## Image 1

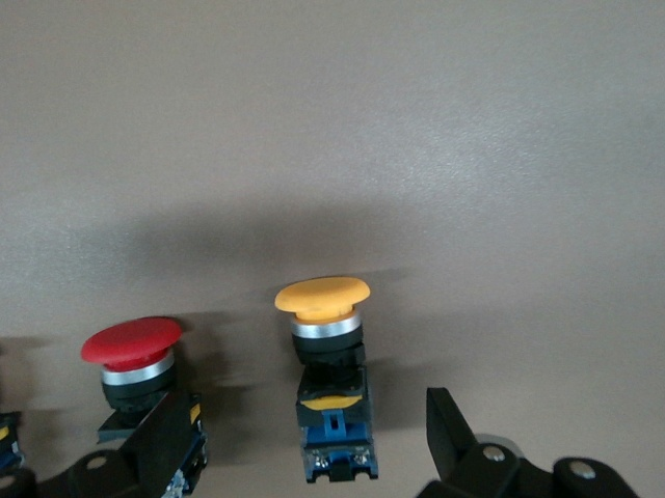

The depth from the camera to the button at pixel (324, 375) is 16.4 cm.
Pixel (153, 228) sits 18.5 cm from the camera.
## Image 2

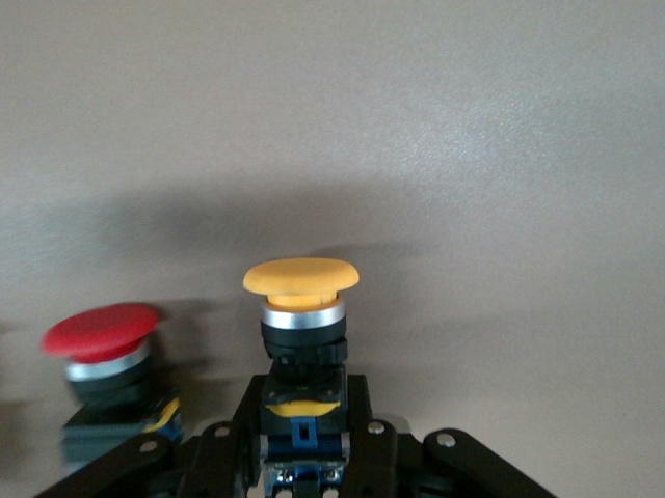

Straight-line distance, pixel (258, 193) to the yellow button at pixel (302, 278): 5.1 cm.
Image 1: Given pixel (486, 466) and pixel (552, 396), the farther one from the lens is pixel (552, 396).
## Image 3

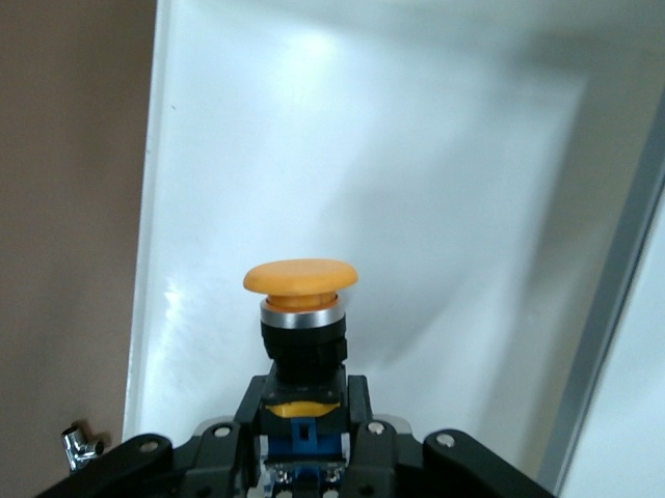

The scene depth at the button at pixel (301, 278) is 13.2 cm.
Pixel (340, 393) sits 13.0 cm from the camera.
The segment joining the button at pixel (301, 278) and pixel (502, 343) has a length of 14.0 cm.
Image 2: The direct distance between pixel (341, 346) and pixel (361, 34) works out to 11.8 cm.
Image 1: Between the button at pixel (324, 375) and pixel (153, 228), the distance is 10.3 cm.
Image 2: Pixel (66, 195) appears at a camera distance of 16.7 cm.
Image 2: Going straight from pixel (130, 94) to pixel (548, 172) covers 17.1 cm.
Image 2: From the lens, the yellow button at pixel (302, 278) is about 13.2 cm away.
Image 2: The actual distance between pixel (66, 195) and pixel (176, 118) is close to 5.8 cm.
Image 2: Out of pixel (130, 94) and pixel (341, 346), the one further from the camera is pixel (130, 94).
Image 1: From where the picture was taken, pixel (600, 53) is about 16.9 cm away.
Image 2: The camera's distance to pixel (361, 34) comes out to 15.4 cm.
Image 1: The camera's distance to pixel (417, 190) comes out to 17.9 cm.
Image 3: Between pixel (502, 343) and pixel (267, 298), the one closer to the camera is pixel (267, 298).
